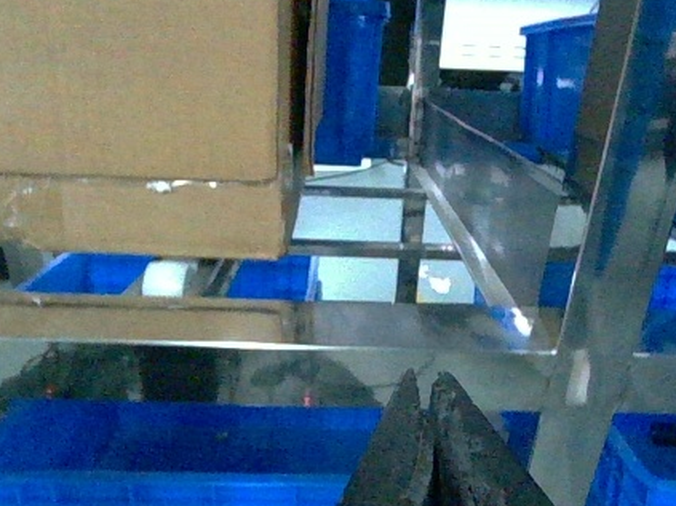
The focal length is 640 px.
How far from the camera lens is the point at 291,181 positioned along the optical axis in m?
0.378

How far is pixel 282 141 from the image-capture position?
1.128 ft

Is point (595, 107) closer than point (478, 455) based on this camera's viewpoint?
No

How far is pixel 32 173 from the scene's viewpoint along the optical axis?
0.344 m

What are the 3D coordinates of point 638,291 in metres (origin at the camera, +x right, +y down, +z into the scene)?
(0.135, 0.017, 0.283)

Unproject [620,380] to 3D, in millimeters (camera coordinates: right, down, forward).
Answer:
(137, 62, 305)

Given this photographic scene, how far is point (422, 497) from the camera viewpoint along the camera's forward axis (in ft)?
0.256

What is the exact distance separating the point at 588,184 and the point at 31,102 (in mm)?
275

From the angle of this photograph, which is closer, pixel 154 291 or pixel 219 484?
pixel 154 291

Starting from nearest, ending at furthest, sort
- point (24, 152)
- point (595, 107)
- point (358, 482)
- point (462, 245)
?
point (358, 482) → point (595, 107) → point (24, 152) → point (462, 245)

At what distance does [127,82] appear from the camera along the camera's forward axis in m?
0.327

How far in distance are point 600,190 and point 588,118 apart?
1.31 inches

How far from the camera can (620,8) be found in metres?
0.243

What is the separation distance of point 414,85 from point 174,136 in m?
0.686

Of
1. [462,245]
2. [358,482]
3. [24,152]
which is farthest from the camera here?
[462,245]

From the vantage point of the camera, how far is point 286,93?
342mm

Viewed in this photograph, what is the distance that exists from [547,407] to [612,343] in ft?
0.149

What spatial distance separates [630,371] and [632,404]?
0.028 metres

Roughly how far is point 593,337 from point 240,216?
0.191m

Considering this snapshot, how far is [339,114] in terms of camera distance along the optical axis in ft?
2.410

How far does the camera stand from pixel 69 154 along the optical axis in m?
0.340

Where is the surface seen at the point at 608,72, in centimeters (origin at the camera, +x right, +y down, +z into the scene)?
(10.9, -7.3, 25.3)

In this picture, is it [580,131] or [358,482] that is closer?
[358,482]
